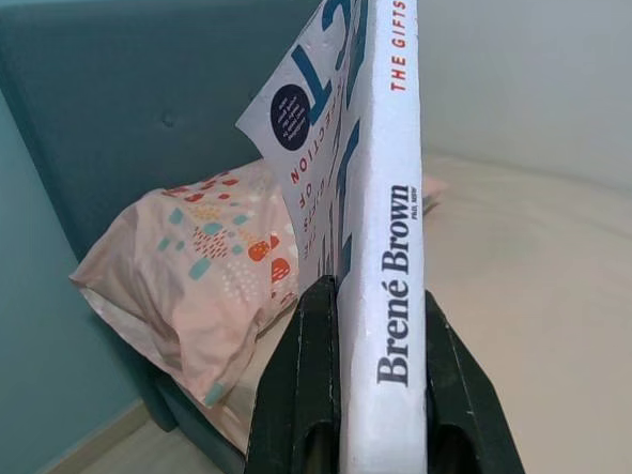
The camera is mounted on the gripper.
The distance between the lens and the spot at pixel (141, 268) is 27 inches.
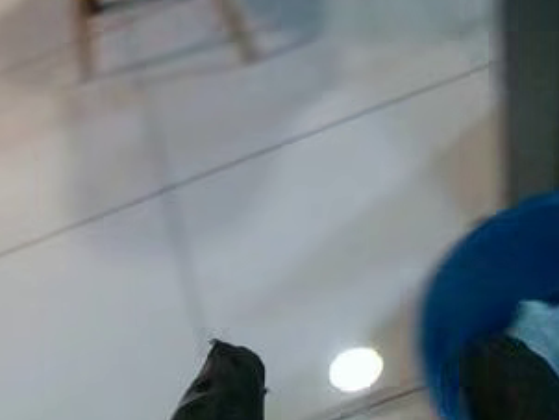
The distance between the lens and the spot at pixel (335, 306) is 39 inches.
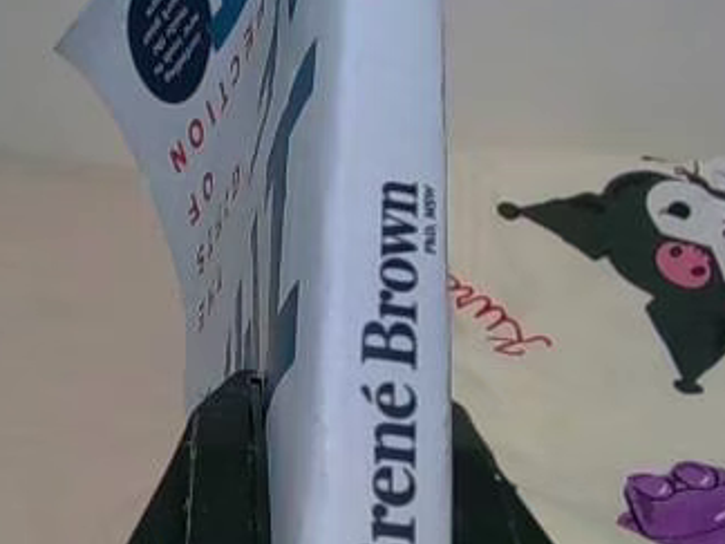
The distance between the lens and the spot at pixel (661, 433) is 24 inches.
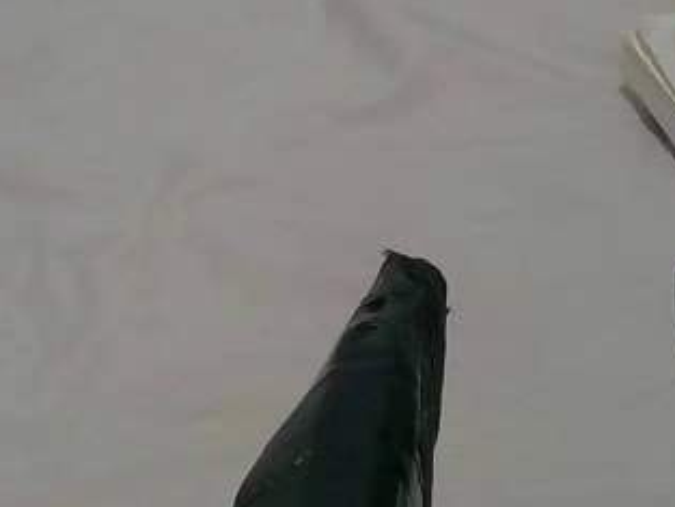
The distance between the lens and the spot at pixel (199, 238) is 15 inches.
